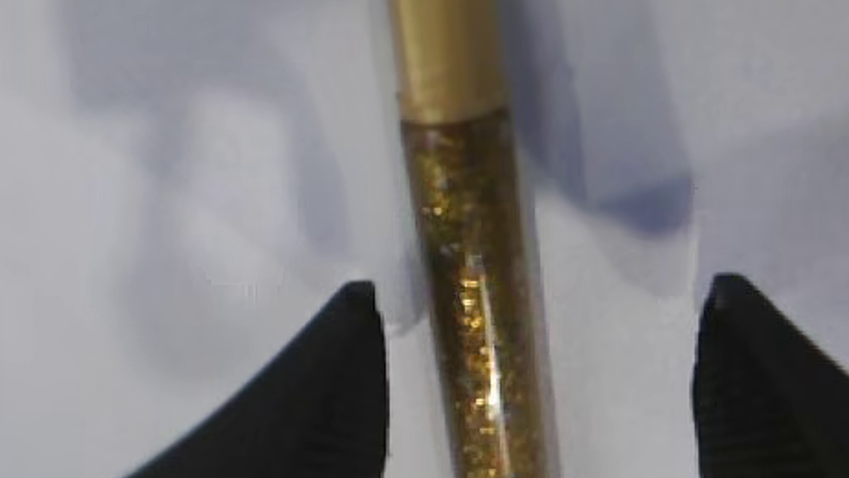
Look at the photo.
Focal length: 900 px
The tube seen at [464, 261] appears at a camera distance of 4 inches.
